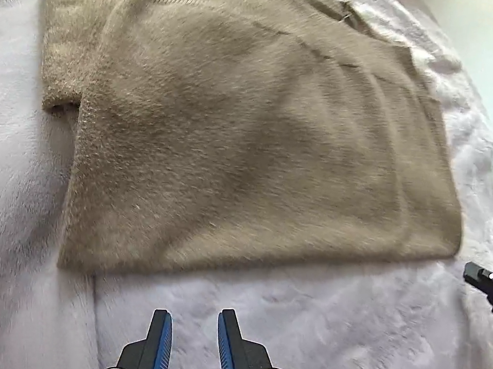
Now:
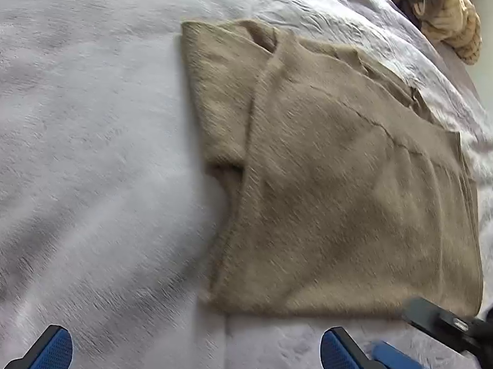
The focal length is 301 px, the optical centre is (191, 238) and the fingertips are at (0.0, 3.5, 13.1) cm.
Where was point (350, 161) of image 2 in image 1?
[244, 75]
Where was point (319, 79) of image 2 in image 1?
out of view
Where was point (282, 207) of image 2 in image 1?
[142, 139]
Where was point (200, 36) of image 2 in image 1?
out of view
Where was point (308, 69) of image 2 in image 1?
out of view
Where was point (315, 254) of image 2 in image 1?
[204, 191]
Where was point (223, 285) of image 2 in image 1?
[64, 241]
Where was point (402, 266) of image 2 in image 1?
[343, 196]
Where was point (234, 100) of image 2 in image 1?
[83, 37]
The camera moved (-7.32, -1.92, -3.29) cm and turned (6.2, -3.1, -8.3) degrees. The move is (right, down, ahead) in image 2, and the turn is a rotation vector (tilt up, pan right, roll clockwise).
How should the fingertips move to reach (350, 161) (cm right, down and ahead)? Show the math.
Match in image 1: (244, 75)
Lens distortion: too large to triangulate
Depth ≈ 22.6 cm
Right of the camera ≈ 13.6 cm
Down from the camera ≈ -6.6 cm
Offset = (right, down, depth) − fingertips = (13.6, -6.6, 22.6) − (0.0, 3.5, 13.1) = (13.6, -10.1, 9.5) cm
Would the fingertips close on that exact spot? no
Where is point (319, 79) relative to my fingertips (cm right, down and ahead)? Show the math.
Match in image 1: out of view, so can't triangulate
Depth ≈ 23.5 cm
Right of the camera ≈ 12.0 cm
Down from the camera ≈ -14.9 cm
Offset = (right, down, depth) − fingertips = (12.0, -14.9, 23.5) − (0.0, 3.5, 13.1) = (12.0, -18.4, 10.4) cm
Would the fingertips close on that exact spot? no
